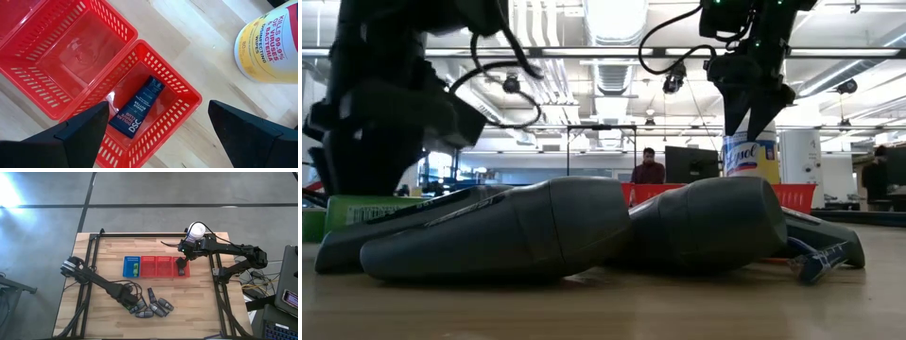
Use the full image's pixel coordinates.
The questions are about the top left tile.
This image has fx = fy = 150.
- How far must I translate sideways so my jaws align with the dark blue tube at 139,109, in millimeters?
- Left: 25 millimeters.
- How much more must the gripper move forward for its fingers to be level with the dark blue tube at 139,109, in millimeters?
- Around 103 millimeters.
